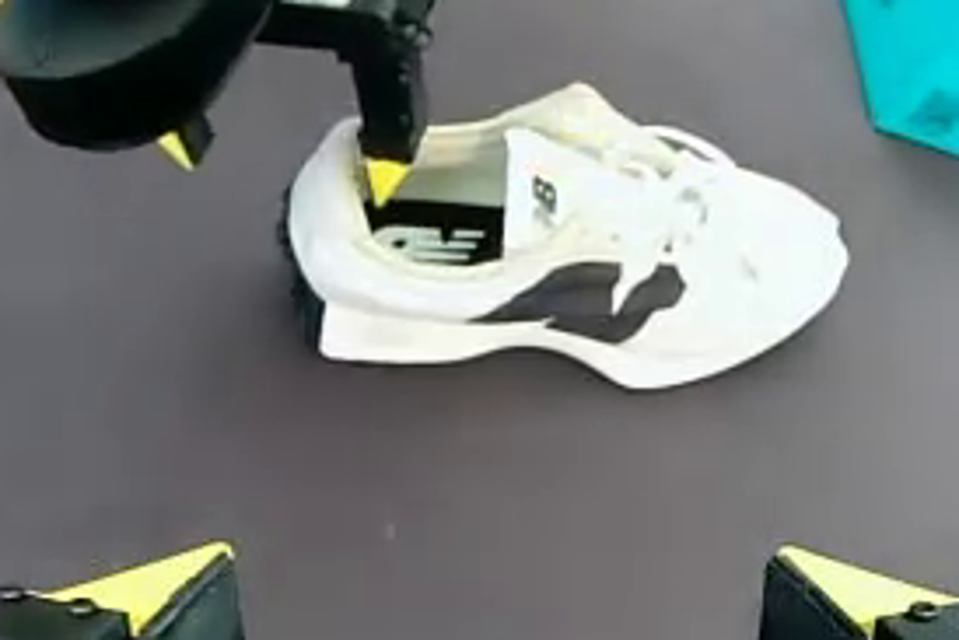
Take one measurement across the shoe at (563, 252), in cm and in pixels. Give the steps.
Physical size ≈ 12.5 cm
Edge pixels: (554, 349), (581, 85)
Size in pixels = √((581 − 554)² + (349 − 85)²) = 265 px
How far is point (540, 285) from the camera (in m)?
0.315
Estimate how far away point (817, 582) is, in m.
0.095
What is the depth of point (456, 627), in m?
0.315
